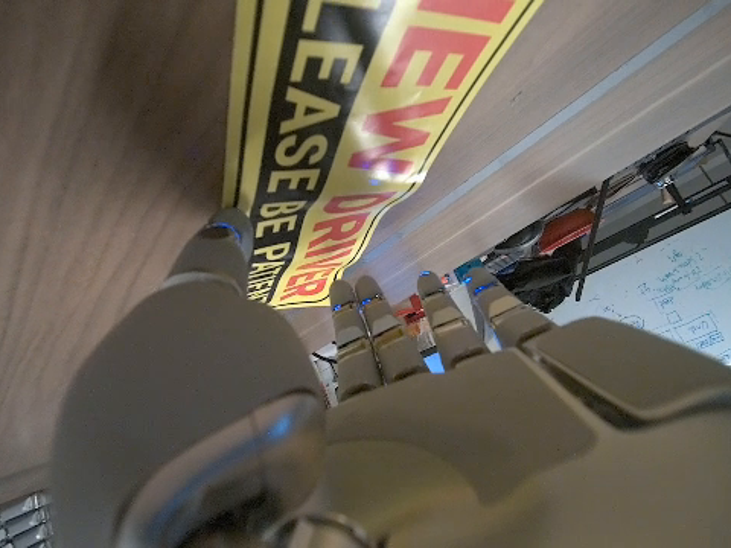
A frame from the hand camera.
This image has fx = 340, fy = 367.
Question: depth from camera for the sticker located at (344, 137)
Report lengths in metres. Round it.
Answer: Around 0.13 metres.

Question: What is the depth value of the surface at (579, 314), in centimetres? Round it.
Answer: 170 centimetres or so.

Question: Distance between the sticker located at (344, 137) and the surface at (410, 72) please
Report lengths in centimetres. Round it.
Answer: Around 3 centimetres.

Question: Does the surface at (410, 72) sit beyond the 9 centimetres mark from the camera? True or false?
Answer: true

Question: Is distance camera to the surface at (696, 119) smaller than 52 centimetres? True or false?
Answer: true

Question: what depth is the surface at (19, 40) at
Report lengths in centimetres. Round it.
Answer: The camera is 6 centimetres from the surface at (19, 40).

